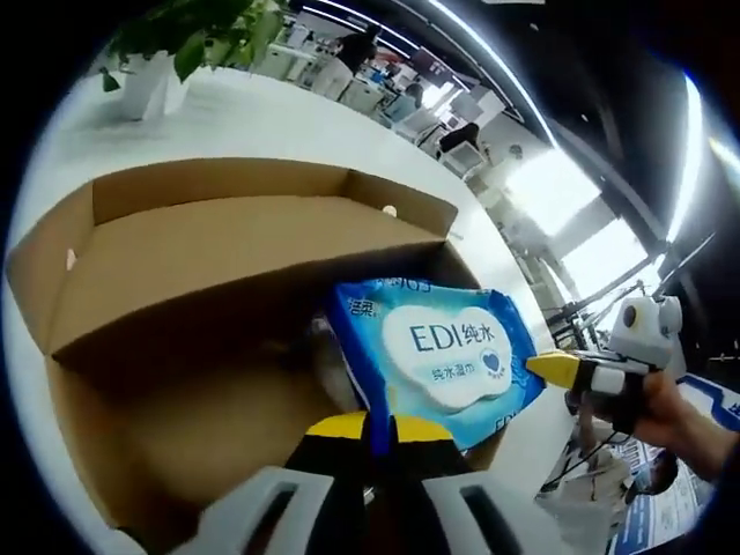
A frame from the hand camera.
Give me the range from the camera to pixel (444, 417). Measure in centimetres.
Maybe 12.1 centimetres.
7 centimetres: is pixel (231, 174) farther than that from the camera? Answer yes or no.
yes
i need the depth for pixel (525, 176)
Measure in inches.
Depth: 145.2 inches.
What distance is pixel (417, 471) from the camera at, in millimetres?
Pixel (417, 471) sits about 61 millimetres away.
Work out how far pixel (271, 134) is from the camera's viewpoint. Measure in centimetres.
Pixel (271, 134) sits about 30.8 centimetres away.
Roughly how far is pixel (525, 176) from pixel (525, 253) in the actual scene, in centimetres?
About 249.7 centimetres apart.
